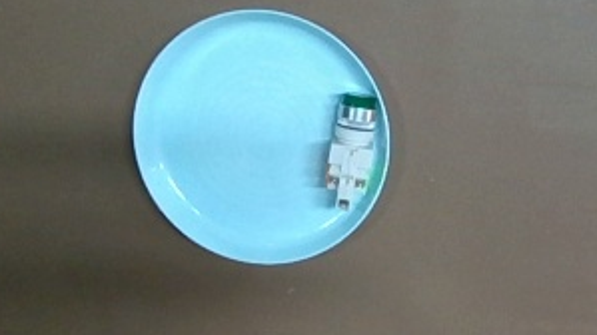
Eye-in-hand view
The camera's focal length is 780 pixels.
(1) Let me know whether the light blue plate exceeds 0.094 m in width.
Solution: yep
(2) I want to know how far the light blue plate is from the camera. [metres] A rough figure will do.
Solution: 0.56 m
